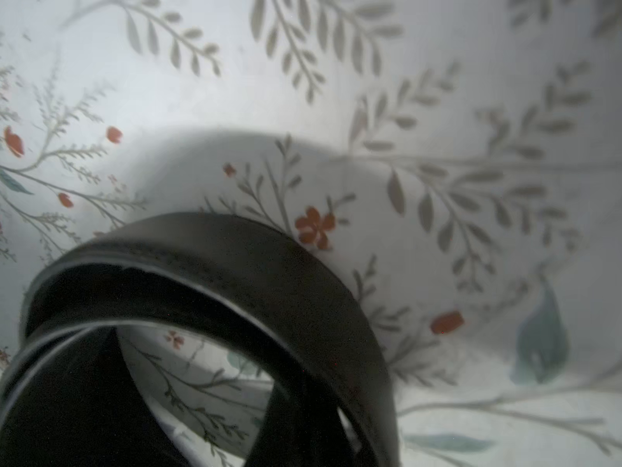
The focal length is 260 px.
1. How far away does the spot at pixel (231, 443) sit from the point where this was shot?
approx. 5.2 inches
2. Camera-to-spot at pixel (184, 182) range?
approx. 3.6 inches
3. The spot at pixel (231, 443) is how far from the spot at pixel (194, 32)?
approx. 6.5 inches
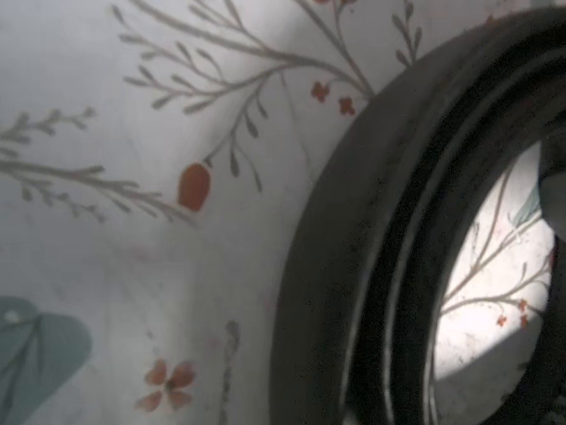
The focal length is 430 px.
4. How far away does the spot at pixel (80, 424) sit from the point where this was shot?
approx. 3.4 inches
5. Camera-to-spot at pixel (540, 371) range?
approx. 4.8 inches
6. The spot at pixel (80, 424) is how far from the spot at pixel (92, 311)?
approx. 0.8 inches
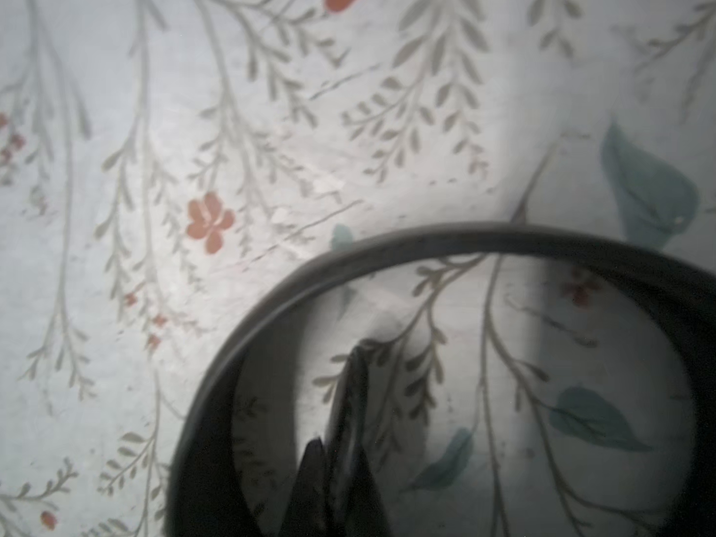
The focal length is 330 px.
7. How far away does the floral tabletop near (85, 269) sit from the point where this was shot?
approx. 3.6 inches
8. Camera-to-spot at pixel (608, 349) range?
approx. 3.9 inches
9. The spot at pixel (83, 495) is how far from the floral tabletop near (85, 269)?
approx. 2.8 inches
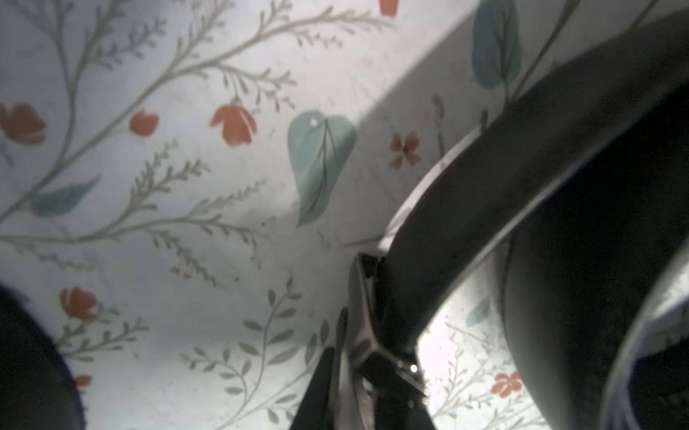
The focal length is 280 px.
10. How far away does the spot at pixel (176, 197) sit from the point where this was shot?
approx. 3.4 inches
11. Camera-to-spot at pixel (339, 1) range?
approx. 2.7 inches
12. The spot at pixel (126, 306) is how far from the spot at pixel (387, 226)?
approx. 3.5 inches
